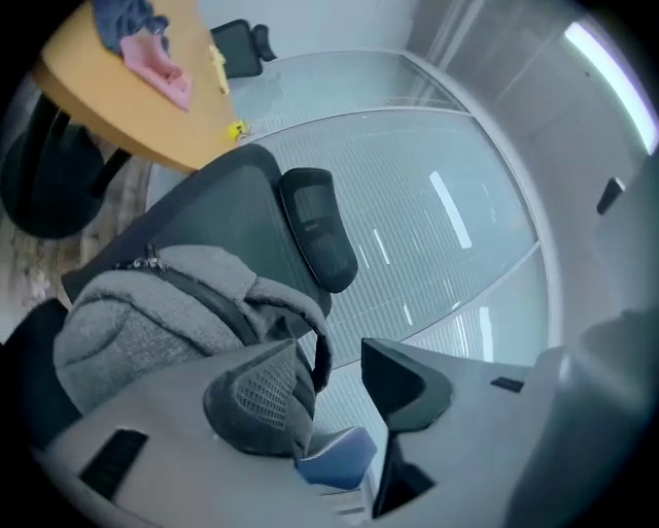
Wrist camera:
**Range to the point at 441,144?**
64.3 cm

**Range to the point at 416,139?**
63.9 cm

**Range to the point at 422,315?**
57.6 cm

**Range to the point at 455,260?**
59.6 cm

